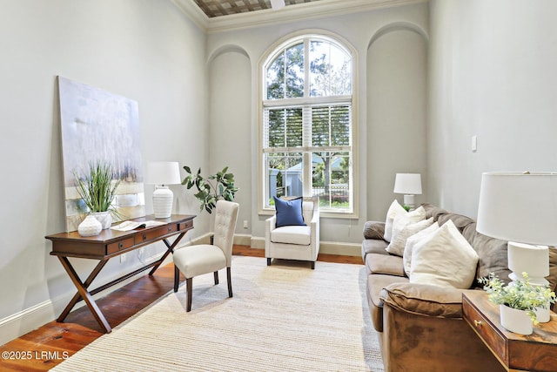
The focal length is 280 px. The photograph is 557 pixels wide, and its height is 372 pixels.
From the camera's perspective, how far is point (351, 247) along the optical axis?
171 inches

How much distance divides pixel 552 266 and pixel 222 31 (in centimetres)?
517

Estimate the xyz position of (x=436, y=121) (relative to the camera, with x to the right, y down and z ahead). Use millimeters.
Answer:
(2065, -842, 3703)

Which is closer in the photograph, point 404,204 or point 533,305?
point 533,305

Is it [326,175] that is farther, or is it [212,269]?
[326,175]

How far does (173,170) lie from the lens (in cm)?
333

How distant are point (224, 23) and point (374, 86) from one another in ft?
8.90

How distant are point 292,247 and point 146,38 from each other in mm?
3240

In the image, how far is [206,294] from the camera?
289cm

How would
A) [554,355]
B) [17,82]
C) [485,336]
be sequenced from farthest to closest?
[17,82] > [485,336] > [554,355]

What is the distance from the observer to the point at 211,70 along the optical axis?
5035mm

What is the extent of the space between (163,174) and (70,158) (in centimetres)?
90

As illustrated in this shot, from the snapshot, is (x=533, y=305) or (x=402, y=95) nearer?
(x=533, y=305)

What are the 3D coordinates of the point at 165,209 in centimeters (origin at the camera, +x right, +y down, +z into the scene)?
(-129, 27, 325)

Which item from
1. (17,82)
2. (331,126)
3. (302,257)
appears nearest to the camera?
(17,82)

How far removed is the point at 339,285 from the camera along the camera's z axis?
10.4 feet

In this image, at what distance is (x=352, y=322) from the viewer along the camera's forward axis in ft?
7.77

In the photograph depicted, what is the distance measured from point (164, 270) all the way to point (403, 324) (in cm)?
312

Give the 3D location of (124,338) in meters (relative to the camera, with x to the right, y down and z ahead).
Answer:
(-1.16, 1.15, 2.13)

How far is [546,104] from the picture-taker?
1.58 meters

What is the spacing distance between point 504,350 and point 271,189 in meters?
3.94

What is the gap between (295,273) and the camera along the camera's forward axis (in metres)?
3.55

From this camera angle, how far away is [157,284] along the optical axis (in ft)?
10.5
